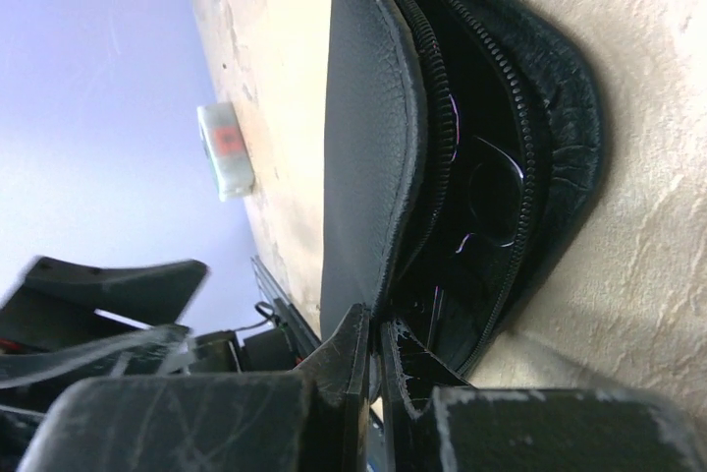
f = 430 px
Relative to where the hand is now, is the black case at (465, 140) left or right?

Looks like right.

